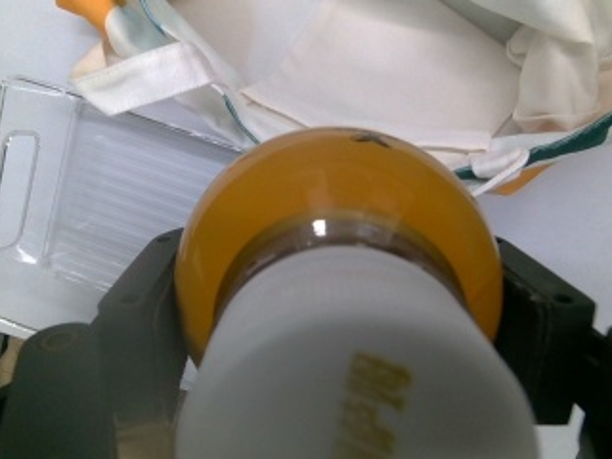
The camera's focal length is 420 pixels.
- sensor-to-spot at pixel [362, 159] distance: 8 centimeters
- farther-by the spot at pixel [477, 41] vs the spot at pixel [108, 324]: 22 centimeters
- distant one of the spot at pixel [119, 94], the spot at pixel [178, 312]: The spot at pixel [119, 94]
